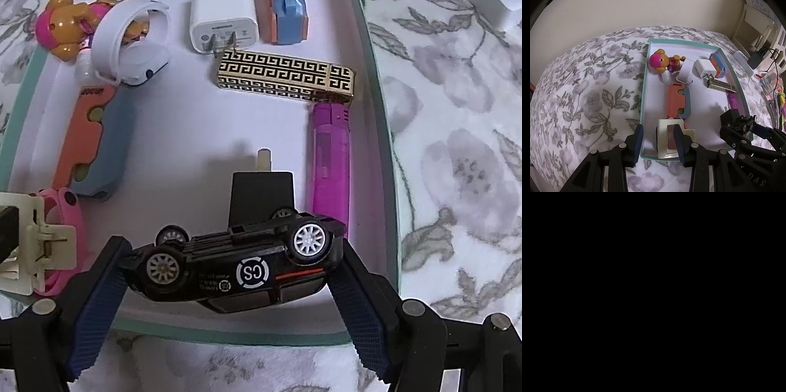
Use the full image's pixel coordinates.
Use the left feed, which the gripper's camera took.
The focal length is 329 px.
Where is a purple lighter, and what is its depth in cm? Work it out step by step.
Location: (331, 156)
Endpoints: (310, 168), (350, 168)
Span in the image = 350 - 310 = 40 px
Physical span: about 2.1 cm
Distance from the camera = focal length * physical span / span in the image = 329 * 2.1 / 40 = 17.3 cm
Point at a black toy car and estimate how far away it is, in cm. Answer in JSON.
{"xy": [236, 258], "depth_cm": 9.1}
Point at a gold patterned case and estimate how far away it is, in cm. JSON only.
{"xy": [286, 77], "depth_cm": 18.1}
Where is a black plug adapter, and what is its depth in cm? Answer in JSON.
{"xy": [262, 199], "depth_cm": 13.4}
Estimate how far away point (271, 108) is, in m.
0.192
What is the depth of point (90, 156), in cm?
17.6
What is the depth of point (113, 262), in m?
0.095
